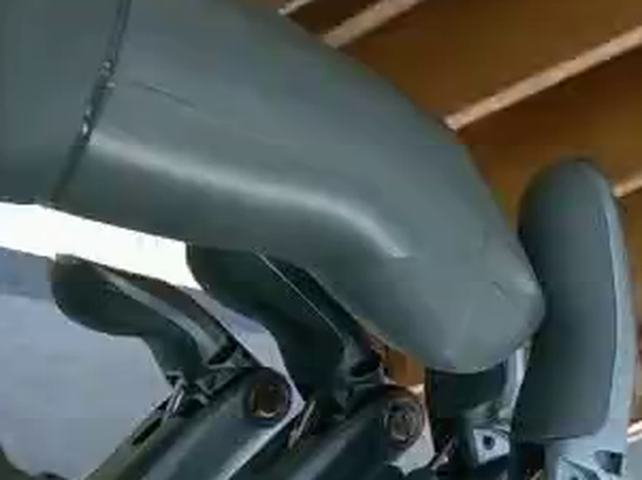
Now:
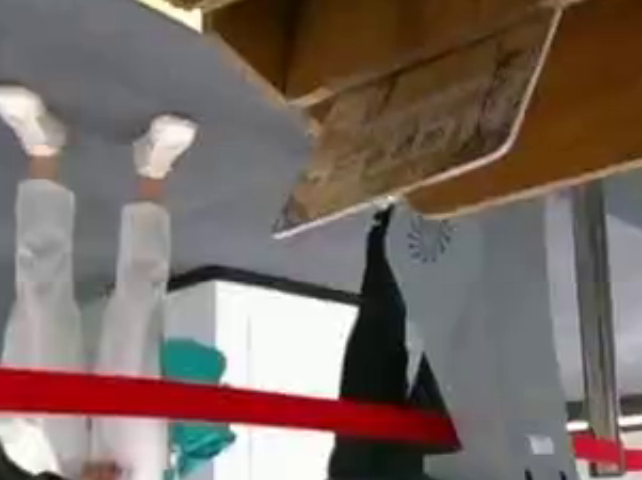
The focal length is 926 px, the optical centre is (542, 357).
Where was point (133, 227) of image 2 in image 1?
out of view
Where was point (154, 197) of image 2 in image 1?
out of view
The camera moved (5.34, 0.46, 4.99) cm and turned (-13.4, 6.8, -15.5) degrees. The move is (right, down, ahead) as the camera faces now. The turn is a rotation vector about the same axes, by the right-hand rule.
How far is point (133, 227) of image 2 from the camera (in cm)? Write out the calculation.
In image 1: out of view, so can't triangulate
Estimated depth ≈ 220.6 cm
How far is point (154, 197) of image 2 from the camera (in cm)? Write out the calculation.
In image 1: out of view, so can't triangulate
Estimated depth ≈ 228.5 cm
